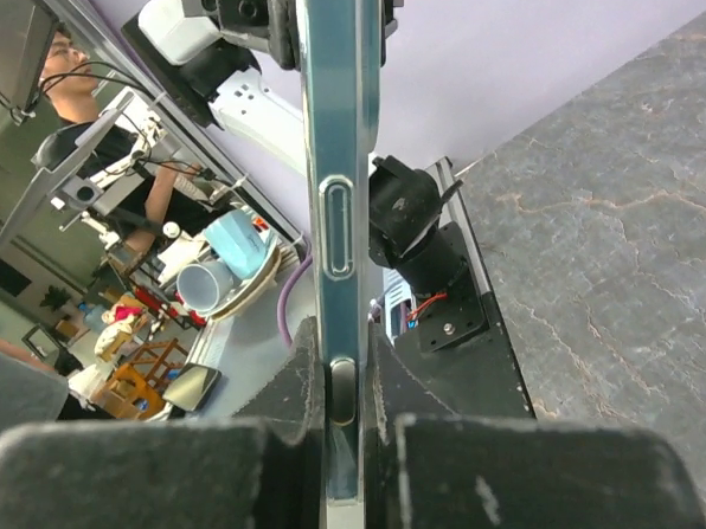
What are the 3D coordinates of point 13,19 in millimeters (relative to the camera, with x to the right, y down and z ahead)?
(-444, -321, 606)

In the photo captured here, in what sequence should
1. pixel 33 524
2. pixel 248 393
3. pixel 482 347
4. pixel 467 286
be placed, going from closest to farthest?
1. pixel 33 524
2. pixel 482 347
3. pixel 467 286
4. pixel 248 393

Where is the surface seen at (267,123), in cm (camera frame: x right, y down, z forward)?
(-8.7, -14.3, 47.2)

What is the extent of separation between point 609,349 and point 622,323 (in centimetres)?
2.4

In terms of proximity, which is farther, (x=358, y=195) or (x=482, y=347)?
(x=482, y=347)

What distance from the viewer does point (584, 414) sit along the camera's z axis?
12.29 inches

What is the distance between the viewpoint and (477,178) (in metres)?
0.644

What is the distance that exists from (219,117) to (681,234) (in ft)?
1.469

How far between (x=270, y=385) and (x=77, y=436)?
6.1 centimetres

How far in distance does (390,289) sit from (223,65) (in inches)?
12.46

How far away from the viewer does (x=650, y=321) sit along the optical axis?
32.8cm

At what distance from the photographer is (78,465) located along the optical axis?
0.106ft

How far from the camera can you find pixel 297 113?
0.475m

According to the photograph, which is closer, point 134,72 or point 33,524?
point 33,524

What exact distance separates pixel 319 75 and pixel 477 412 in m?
0.344

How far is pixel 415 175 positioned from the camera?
17.19 inches

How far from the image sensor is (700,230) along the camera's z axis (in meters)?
0.353

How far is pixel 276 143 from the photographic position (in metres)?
0.471

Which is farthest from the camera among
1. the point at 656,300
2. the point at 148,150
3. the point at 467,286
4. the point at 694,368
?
the point at 148,150

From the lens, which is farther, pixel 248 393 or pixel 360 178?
pixel 248 393

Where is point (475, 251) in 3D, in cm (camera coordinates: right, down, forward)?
(13.9, -1.5, 52.3)

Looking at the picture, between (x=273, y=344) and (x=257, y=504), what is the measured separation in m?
0.681

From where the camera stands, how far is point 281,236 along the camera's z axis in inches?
32.75
